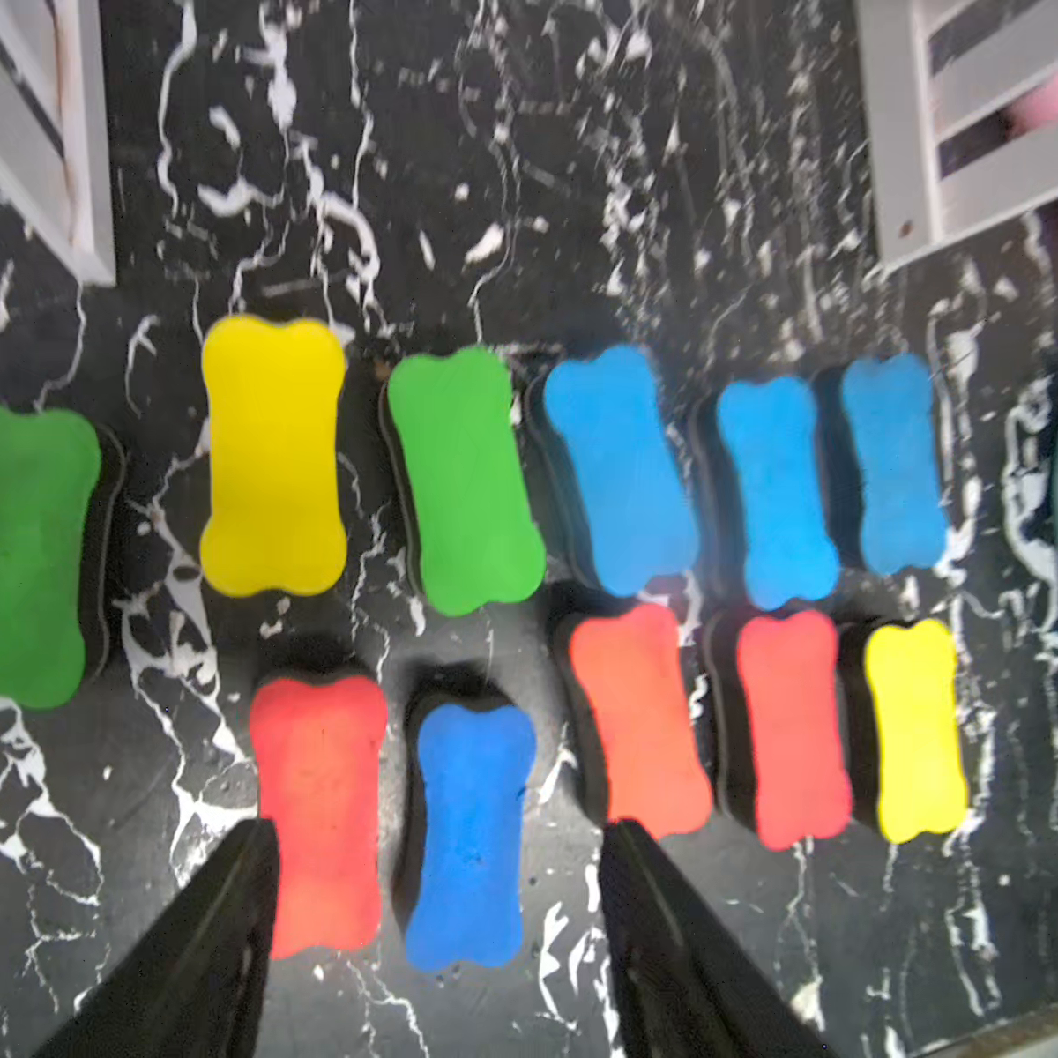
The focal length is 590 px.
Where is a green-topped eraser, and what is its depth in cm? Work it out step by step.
Location: (447, 402)
Edge pixels: (402, 492), (521, 468)
Size in pixels = sqrt((521 - 402)^2 + (492 - 468)^2) = 121 px
Real size: about 3.6 cm
Depth = focal length * real size / size in pixels = 590 * 3.6 / 121 = 17.6 cm
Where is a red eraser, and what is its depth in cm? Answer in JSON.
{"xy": [317, 725], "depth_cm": 16.4}
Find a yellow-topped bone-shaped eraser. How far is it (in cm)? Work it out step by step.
Location: (271, 368)
Edge pixels: (211, 456), (335, 456)
Size in pixels = 335 - 211 = 124 px
Real size: about 3.3 cm
Depth = focal length * real size / size in pixels = 590 * 3.3 / 124 = 15.7 cm
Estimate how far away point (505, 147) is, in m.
0.198
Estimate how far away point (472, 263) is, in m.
0.196
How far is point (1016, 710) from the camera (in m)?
0.243
